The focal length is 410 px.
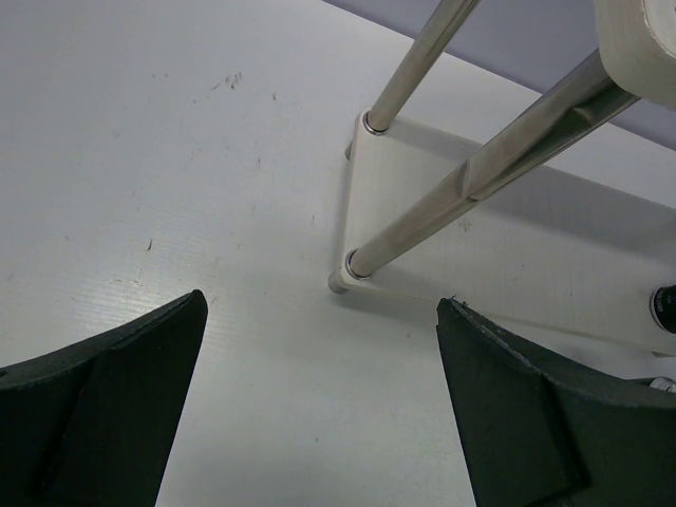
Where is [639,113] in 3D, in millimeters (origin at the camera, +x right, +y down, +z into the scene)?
(479, -225, 645)

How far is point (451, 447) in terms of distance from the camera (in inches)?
16.82

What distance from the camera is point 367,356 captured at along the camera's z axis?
42.7 centimetres

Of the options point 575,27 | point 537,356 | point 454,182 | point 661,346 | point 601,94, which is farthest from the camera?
point 575,27

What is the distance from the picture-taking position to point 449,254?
41.6 centimetres

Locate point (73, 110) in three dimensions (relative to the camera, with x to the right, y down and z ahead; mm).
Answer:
(-259, -144, 403)

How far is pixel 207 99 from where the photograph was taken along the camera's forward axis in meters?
0.451

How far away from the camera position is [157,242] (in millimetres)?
393

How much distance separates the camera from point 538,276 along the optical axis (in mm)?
445

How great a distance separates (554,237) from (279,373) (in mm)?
338

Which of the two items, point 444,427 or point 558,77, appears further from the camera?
point 558,77

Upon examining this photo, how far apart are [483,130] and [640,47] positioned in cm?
47.2

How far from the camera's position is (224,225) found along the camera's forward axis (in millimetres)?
418

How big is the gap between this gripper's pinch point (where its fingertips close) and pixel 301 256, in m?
0.288

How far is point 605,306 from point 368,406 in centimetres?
29.3

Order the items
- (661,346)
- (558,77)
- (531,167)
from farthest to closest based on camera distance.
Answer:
1. (558,77)
2. (661,346)
3. (531,167)

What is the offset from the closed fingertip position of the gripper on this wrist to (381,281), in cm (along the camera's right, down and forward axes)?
(4.8, 0.6, 23.5)

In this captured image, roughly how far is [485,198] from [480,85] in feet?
1.457

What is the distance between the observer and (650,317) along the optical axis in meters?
0.480

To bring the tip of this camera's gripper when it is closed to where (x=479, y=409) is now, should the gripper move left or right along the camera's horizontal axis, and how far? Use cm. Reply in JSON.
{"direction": "right", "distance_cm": 4.2}

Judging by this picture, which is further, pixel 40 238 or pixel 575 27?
pixel 575 27

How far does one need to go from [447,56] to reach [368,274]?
15.50 inches

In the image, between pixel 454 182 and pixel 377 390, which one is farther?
pixel 377 390

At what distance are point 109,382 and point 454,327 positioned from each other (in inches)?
3.72

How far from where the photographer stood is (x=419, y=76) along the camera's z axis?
0.355 m

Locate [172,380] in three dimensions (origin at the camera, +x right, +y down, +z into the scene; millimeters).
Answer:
(-48, 37, 122)

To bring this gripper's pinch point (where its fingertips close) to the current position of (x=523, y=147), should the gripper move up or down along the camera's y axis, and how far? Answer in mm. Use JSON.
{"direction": "up", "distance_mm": 67}
